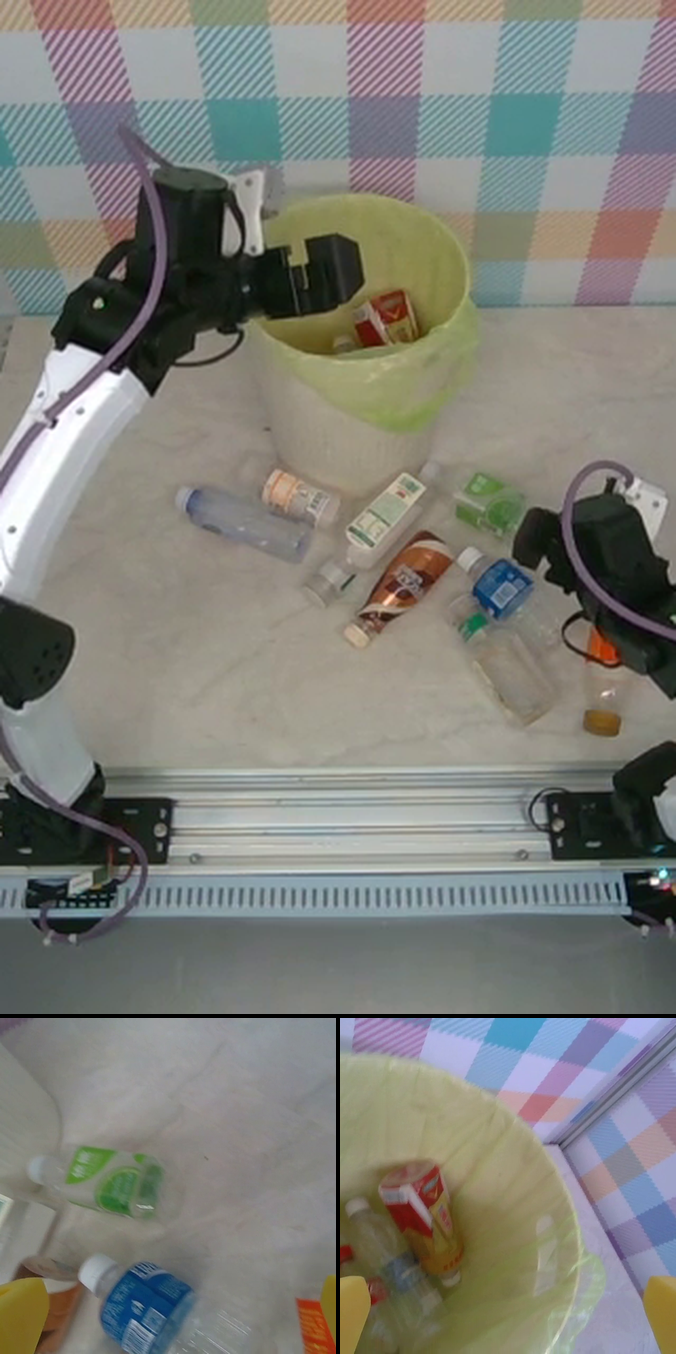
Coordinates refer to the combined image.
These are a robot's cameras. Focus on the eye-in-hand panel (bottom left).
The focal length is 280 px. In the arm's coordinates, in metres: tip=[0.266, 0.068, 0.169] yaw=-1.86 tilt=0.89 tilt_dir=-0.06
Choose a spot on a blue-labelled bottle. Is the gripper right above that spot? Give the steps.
Blue-labelled bottle: at (144, 1301)
Where the gripper would land: (232, 1298)
Gap right in the picture: about -0.054 m
Gap up in the picture: about -0.002 m
Picture right, in the arm's axes = (cos(yaw), sin(yaw)) = (cos(-1.86), sin(-1.86)) = (-0.285, -0.958)
Picture up, in the arm's axes = (-sin(yaw), cos(yaw)) = (0.958, -0.285)
Move = gap right * picture right + gap up * picture up = -0.054 * (-0.285, -0.958) + (-0.002) * (0.958, -0.285) = (0.013, 0.052) m
Goal = tip + move = (0.266, 0.068) + (0.013, 0.052) = (0.279, 0.120) m
Length of the move = sqrt(0.013^2 + 0.052^2) = 0.054 m
Lined up (within 0.02 m)? 0.054 >= 0.02, so no
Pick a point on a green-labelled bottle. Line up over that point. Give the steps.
Green-labelled bottle: at (109, 1182)
Where the gripper would land: (232, 1298)
Gap right in the picture: about -0.091 m
Gap up in the picture: about 0.093 m
Picture right, in the arm's axes = (cos(yaw), sin(yaw)) = (cos(-1.86), sin(-1.86)) = (-0.285, -0.958)
Picture up, in the arm's axes = (-sin(yaw), cos(yaw)) = (0.958, -0.285)
Move = gap right * picture right + gap up * picture up = -0.091 * (-0.285, -0.958) + 0.093 * (0.958, -0.285) = (0.115, 0.061) m
Goal = tip + move = (0.266, 0.068) + (0.115, 0.061) = (0.381, 0.129) m
Length of the move = sqrt(0.115^2 + 0.061^2) = 0.130 m
Already lined up (within 0.02 m)? 0.130 >= 0.02, so no
